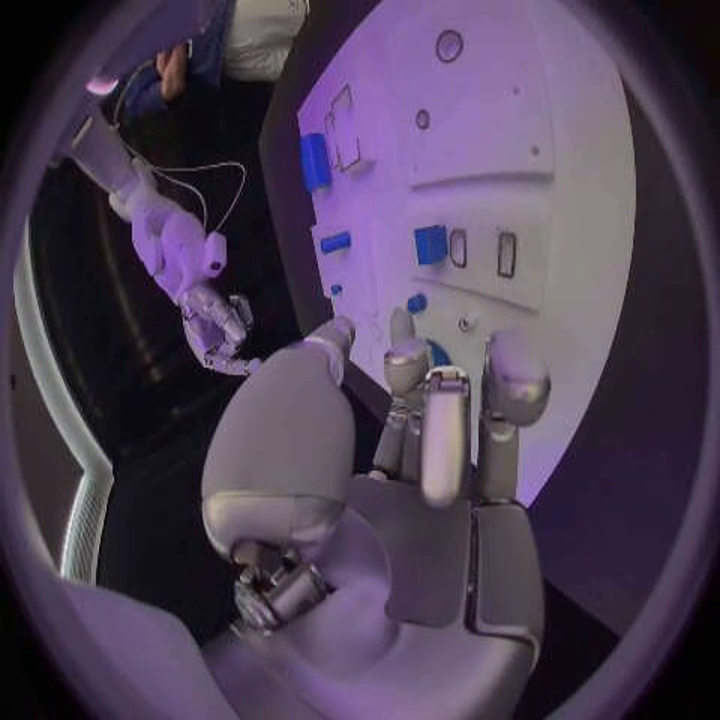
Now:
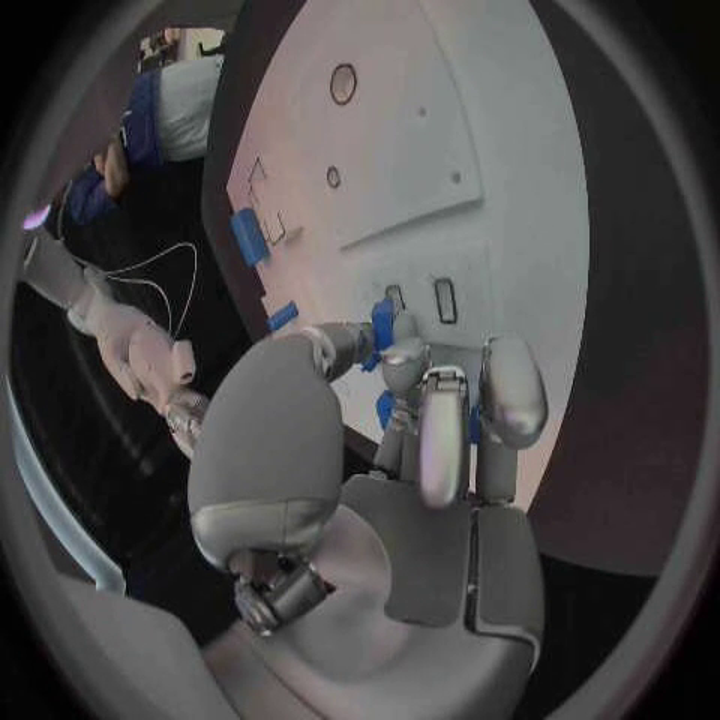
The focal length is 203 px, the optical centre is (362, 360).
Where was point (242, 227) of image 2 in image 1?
[310, 149]
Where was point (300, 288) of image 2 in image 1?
[359, 218]
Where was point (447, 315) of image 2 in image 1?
[505, 269]
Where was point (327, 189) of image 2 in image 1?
[414, 129]
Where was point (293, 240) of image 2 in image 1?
[362, 171]
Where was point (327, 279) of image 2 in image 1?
[391, 214]
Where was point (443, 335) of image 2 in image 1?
[497, 287]
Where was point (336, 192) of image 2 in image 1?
[422, 134]
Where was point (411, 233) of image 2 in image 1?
[485, 187]
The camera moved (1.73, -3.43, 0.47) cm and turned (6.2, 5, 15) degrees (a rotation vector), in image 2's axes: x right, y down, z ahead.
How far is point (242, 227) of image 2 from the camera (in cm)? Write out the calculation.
In image 1: (310, 149)
Lens distortion: too large to triangulate
Depth by eye ~ 20.8 cm
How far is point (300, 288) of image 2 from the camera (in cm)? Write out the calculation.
In image 1: (359, 218)
Lens distortion: too large to triangulate
Depth by eye ~ 22.7 cm
